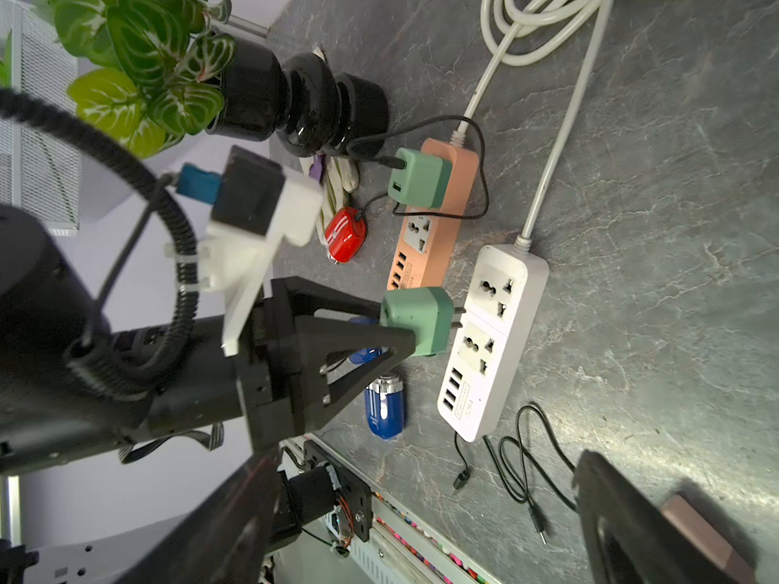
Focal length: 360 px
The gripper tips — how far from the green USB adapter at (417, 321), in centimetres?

About 14.0 centimeters

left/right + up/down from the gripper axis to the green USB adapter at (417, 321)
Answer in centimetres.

0.4 centimeters left / 4.4 centimeters down

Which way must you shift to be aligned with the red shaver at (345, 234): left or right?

Left

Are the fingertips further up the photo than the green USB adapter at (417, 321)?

No

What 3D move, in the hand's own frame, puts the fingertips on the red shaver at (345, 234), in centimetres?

10.1 centimeters left / 8.1 centimeters down / 37.1 centimeters forward

